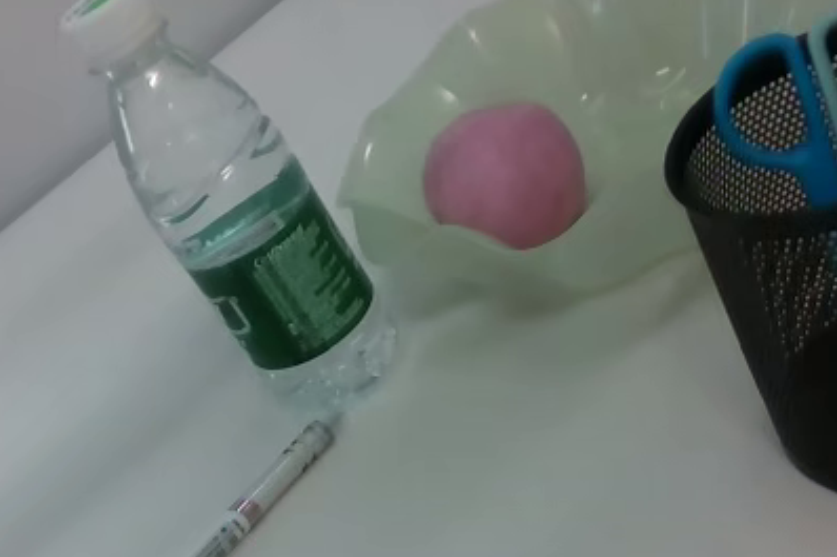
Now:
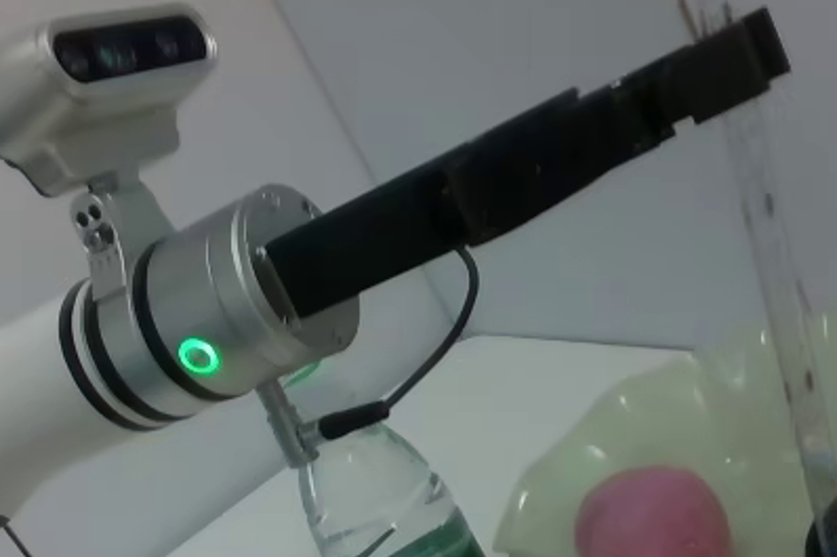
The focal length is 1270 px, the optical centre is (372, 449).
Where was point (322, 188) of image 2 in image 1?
out of view
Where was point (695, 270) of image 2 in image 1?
out of view
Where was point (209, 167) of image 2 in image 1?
out of view
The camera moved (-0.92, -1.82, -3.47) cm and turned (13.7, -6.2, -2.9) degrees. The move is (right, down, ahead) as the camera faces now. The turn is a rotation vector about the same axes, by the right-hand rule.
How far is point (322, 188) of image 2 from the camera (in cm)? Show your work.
Match in image 1: out of view, so can't triangulate
Depth ≈ 96.2 cm
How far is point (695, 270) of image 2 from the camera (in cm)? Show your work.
Match in image 1: out of view, so can't triangulate
Depth ≈ 72.4 cm
